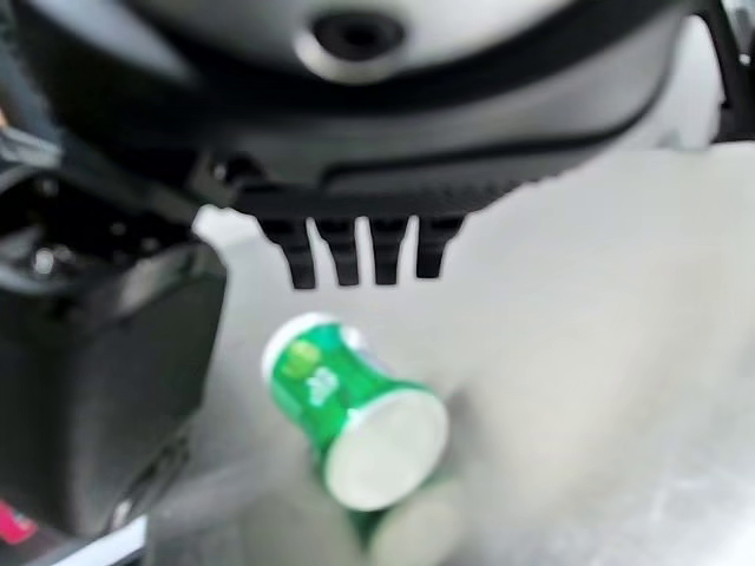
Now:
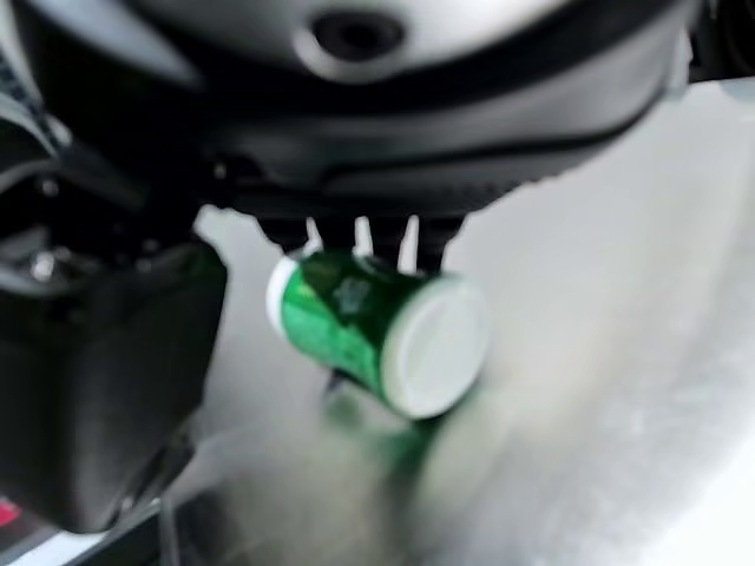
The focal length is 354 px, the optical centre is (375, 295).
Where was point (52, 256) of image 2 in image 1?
on the gripper
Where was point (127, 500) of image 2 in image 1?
on the gripper
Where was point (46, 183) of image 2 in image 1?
on the gripper
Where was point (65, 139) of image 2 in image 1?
on the gripper
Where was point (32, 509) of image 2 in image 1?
on the gripper
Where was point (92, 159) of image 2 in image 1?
on the gripper
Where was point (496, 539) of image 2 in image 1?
out of view
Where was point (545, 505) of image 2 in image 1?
out of view
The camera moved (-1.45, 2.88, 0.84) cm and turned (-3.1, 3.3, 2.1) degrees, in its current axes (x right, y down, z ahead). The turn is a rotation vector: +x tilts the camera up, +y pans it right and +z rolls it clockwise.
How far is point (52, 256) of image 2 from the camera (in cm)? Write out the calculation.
Same point in image 1: it moves with the camera, so can't triangulate
Depth ≈ 5.4 cm
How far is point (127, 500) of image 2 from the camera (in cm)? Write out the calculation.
Same point in image 1: it moves with the camera, so can't triangulate
Depth ≈ 8.0 cm
